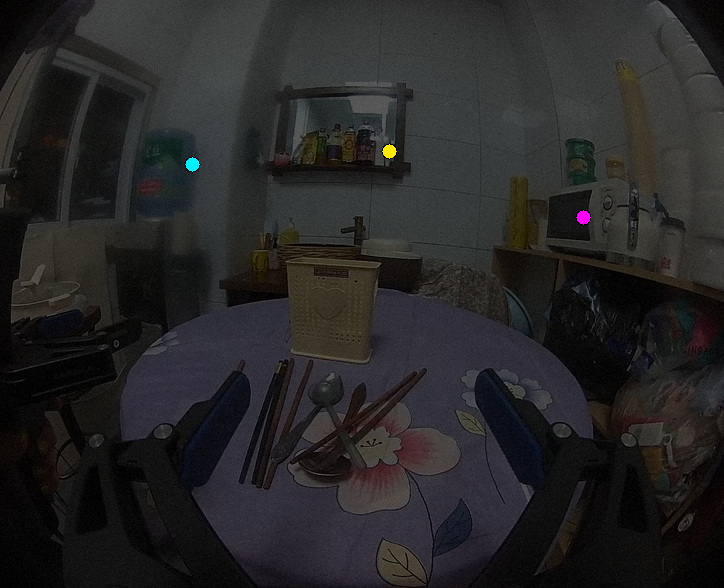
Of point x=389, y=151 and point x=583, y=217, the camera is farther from point x=389, y=151.
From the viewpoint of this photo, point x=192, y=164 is 99.4 centimetres away.
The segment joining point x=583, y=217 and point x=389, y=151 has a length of 98.7 centimetres.
